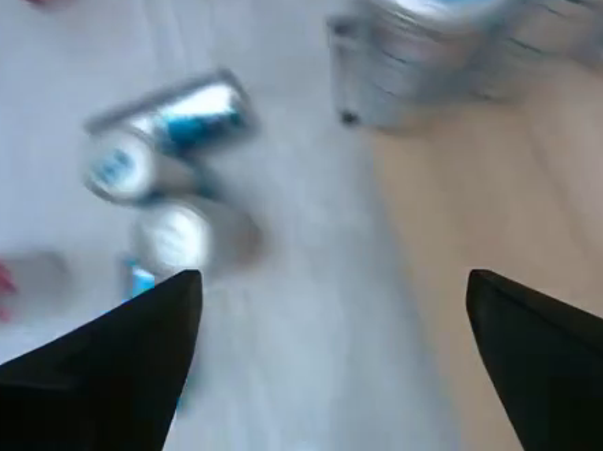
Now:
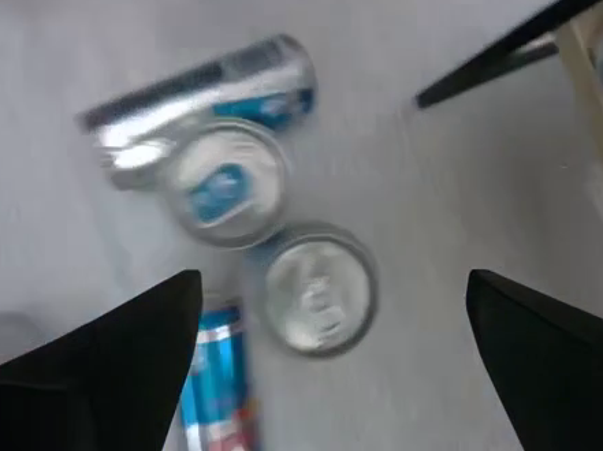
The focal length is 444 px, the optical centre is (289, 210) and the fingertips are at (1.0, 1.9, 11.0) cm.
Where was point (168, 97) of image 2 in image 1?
[135, 114]
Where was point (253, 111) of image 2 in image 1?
[188, 125]
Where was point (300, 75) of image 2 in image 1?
[228, 102]
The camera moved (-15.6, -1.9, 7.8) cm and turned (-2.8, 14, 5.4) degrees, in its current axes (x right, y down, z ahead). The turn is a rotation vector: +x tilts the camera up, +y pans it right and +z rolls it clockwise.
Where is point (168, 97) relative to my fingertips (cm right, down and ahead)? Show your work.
Same point in image 1: (135, 114)
Lens distortion: small
Corrected for the turn = (135, 114) rotated by (2.8, -14, -5.4) degrees = (-15, 99)
Parallax in x = -15 − 168 = -183 px
Pixels from centre = -15 − 289 = -304 px
Depth = (focal length × move right − pixels from centre × move ahead) ÷ parallax = (444 × (-15.6) − (-304) × 7.8) ÷ (-183) = (-6926.4 − (-2371.2)) ÷ (-183) = -4555.2 ÷ (-183) = 24.9 cm
Right of the camera = (x − centre x) × depth ÷ focal length = (168 − 289) × 24.9 ÷ 444 = -6.8 cm
Down from the camera = (y − centre y) × depth ÷ focal length = (97 − 210) × 24.9 ÷ 444 = -6.3 cm
From the fingertips = (right, down, depth) − fingertips = (-6.8, -6.3, 24.9) − (1.0, 1.9, 11.0) = (-7.8, -8.2, 13.9) cm
Between the fingers? no
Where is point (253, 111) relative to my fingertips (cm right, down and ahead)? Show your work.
Same point in image 1: (188, 125)
Lens distortion: small
Corrected for the turn = (188, 125) rotated by (2.8, -14, -5.4) degrees = (53, 109)
Parallax in x = 53 − 253 = -200 px
Pixels from centre = 53 − 289 = -236 px
Depth = (focal length × move right − pixels from centre × move ahead) ÷ parallax = (444 × (-15.6) − (-236) × 7.8) ÷ (-200) = (-6926.4 − (-1840.8)) ÷ (-200) = -5085.6 ÷ (-200) = 25.4 cm
Right of the camera = (x − centre x) × depth ÷ focal length = (253 − 289) × 25.4 ÷ 444 = -2.1 cm
Down from the camera = (y − centre y) × depth ÷ focal length = (111 − 210) × 25.4 ÷ 444 = -5.7 cm
From the fingertips = (right, down, depth) − fingertips = (-2.1, -5.7, 25.4) − (1.0, 1.9, 11.0) = (-3.1, -7.6, 14.4) cm
Between the fingers? no
